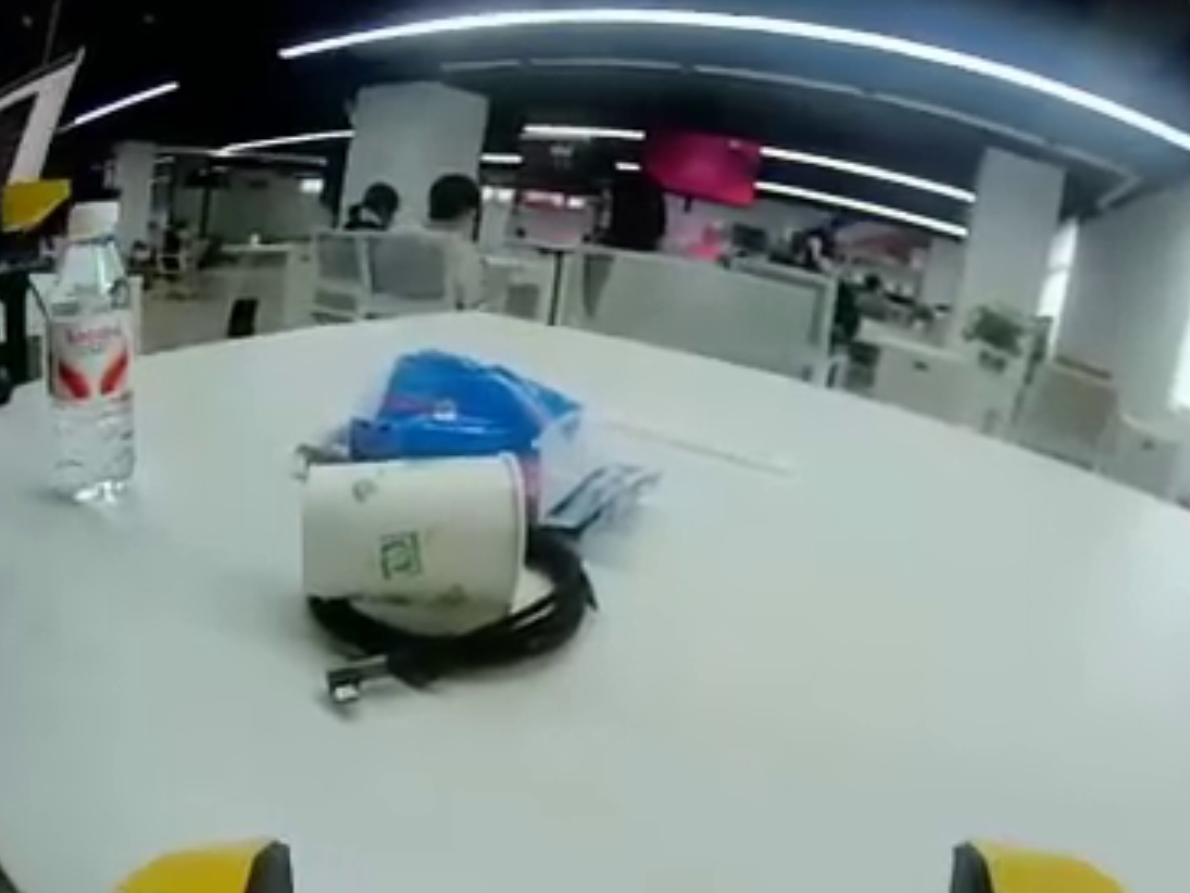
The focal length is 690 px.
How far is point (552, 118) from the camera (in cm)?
459.0
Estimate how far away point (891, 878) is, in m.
0.193
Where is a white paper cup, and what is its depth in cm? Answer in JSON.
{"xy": [409, 536], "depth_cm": 25.9}
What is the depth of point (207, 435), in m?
0.478
